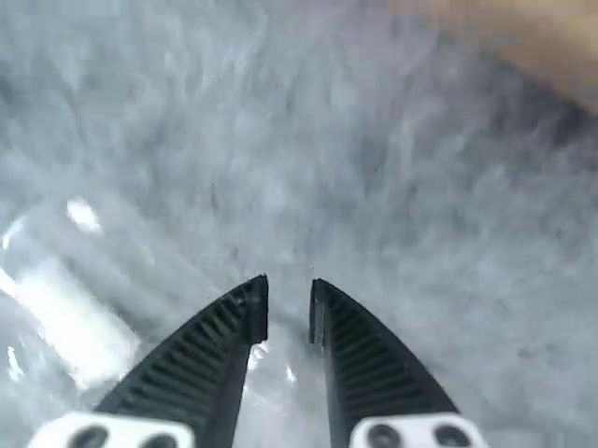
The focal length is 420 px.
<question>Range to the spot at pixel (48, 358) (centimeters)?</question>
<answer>About 15.5cm from the camera.</answer>
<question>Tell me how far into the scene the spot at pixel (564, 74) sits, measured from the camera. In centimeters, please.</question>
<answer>Maybe 11.6cm.</answer>
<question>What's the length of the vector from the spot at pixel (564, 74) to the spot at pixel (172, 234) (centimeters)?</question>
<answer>Looks like 12.5cm.</answer>
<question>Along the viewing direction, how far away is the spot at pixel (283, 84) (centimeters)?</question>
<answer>Close to 11.9cm.</answer>
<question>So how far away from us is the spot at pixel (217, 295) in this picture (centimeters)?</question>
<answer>Estimated at 14.4cm.</answer>
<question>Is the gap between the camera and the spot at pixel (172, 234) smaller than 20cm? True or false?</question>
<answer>True</answer>
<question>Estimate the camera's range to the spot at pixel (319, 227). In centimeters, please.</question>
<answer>It's roughly 13.5cm from the lens.</answer>
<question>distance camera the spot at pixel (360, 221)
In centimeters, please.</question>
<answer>It's about 13.4cm away.</answer>
